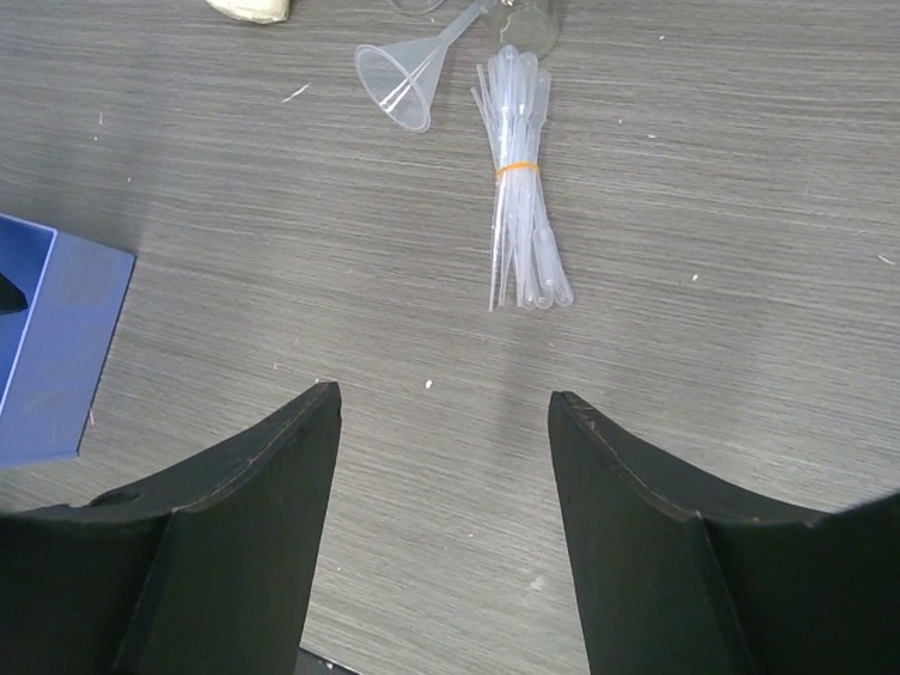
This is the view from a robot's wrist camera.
To set a cup down right next to the blue tray at (73, 280), which side of the image should it go on, left or right? left
If you stood in front of the camera, facing it, which way, right or left, would you turn your head to look straight at the blue tray at (73, 280)? right
